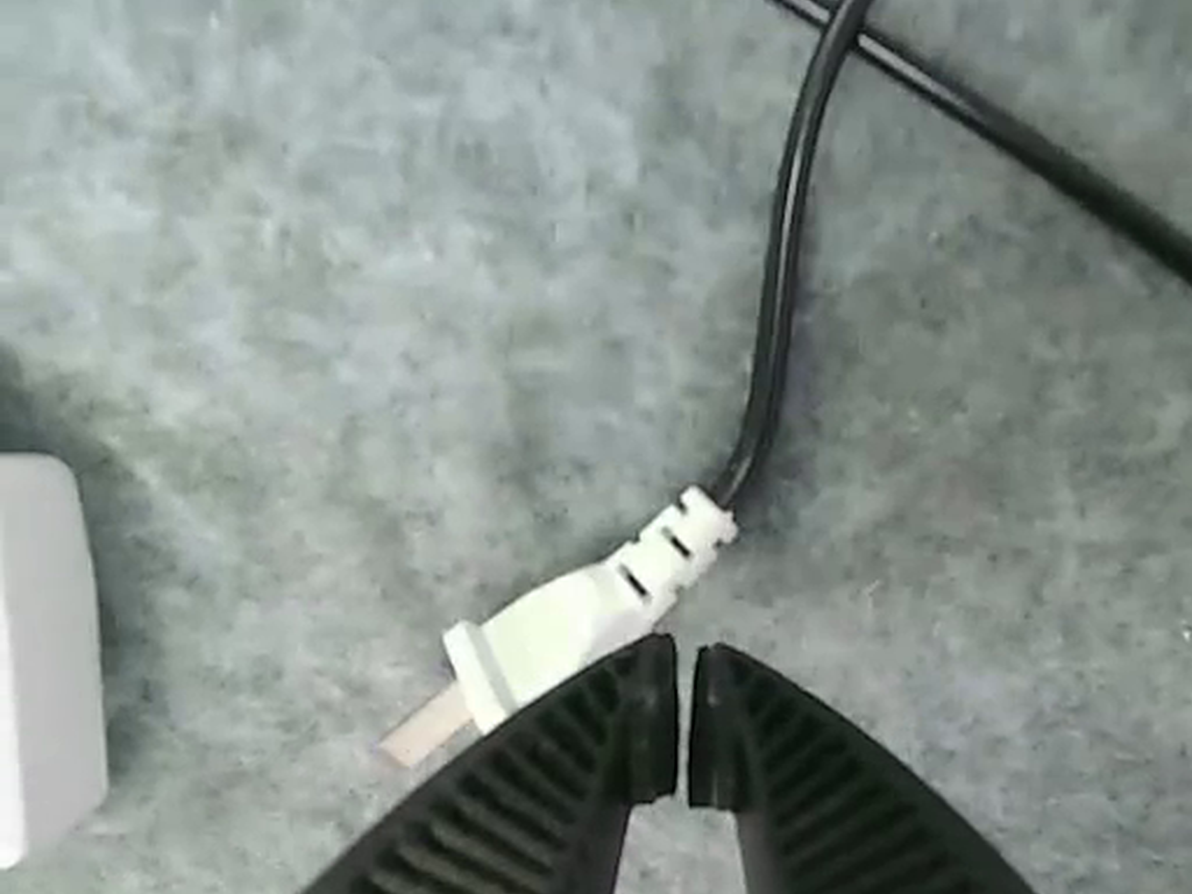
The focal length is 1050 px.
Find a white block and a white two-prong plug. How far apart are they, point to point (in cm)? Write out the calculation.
White block: at (47, 646), depth ≈ 13.8 cm
White two-prong plug: at (571, 625), depth ≈ 13.9 cm
Offset in the image plane ≈ 6.8 cm
Depth offset = 13.9 - 13.8 = 0.1 cm
Distance = √(offset in the image plane² + depth offset²) = √(6.8² + 0.1²) = 6.8 cm
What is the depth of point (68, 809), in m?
0.145
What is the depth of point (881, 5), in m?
0.122
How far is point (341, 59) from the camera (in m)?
0.125
